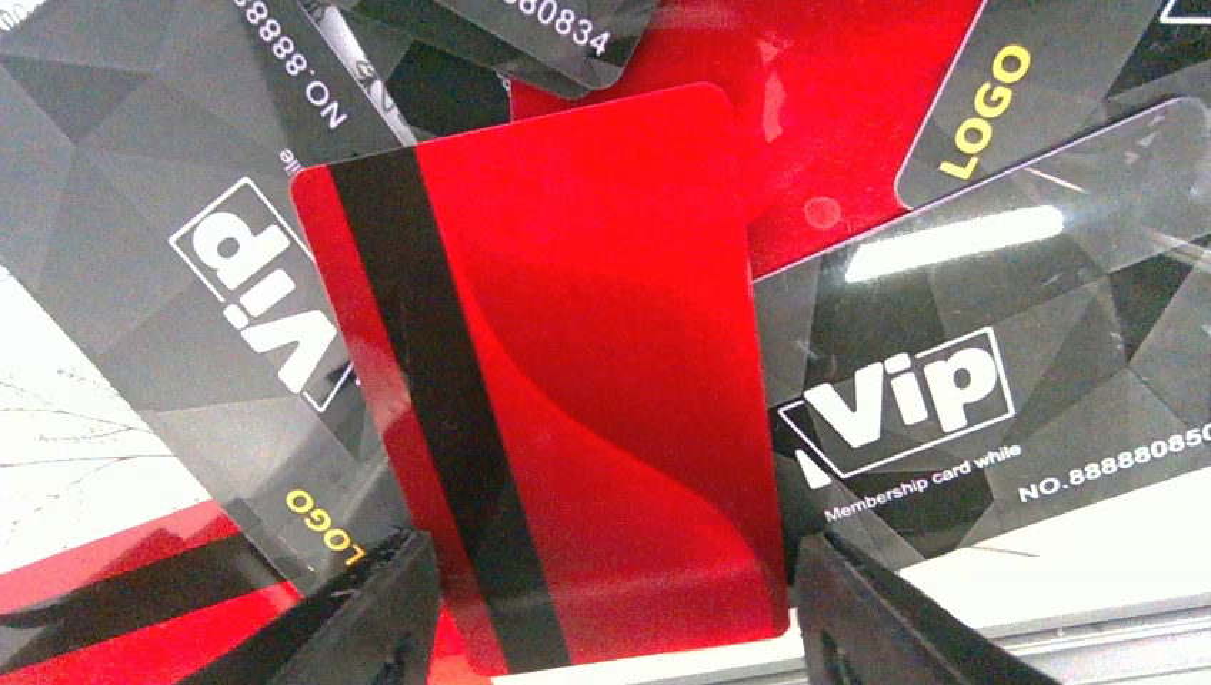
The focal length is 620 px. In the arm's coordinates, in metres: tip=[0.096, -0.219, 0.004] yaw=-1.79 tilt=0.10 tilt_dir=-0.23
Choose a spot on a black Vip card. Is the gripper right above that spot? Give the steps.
Black Vip card: pixel (914, 391)
Spot straight below the gripper: (620, 564)
Gap right in the picture ≈ 0.042 m
Gap up in the picture ≈ 0.028 m
Picture right, in the arm's axes = (cos(yaw), sin(yaw)) = (cos(-1.79), sin(-1.79)) = (-0.217, -0.976)
Picture up, in the arm's axes = (-sin(yaw), cos(yaw)) = (0.976, -0.217)
Move = gap right × picture right + gap up × picture up = 0.042 × (-0.217, -0.976) + 0.028 × (0.976, -0.217) = (0.018, -0.047) m
New position = tip + move = (0.096, -0.219) + (0.018, -0.047) = (0.114, -0.266) m
Length of the move = √(0.018² + (-0.047)²) = 0.050 m
Lined up (within 0.02 m)? 0.050 ≥ 0.02, so no
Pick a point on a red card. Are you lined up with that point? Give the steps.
Red card: pixel (573, 357)
Spot straight below the gripper: (620, 564)
Gap right in the picture ≈ -0.006 m
Gap up in the picture ≈ 0.035 m
Picture right, in the arm's axes = (cos(yaw), sin(yaw)) = (cos(-1.79), sin(-1.79)) = (-0.217, -0.976)
Picture up, in the arm's axes = (-sin(yaw), cos(yaw)) = (0.976, -0.217)
Move = gap right × picture right + gap up × picture up = -0.006 × (-0.217, -0.976) + 0.035 × (0.976, -0.217) = (0.035, -0.002) m
New position = tip + move = (0.096, -0.219) + (0.035, -0.002) = (0.131, -0.221) m
Length of the move = √(0.035² + (-0.002)²) = 0.035 m
Lined up (within 0.02 m)? 0.035 ≥ 0.02, so no
